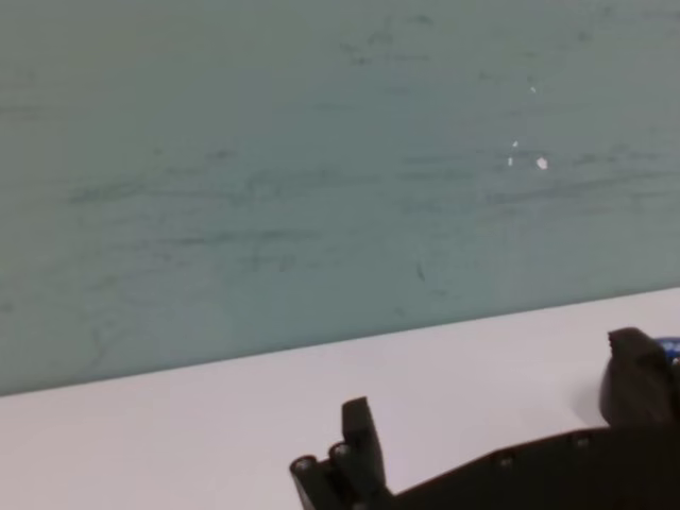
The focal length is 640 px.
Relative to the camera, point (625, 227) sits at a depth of 21.2 in.
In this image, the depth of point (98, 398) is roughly 18.7 in.
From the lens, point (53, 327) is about 19.4 in away.
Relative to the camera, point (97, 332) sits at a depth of 19.6 in.
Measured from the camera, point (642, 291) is 22.0 in away.
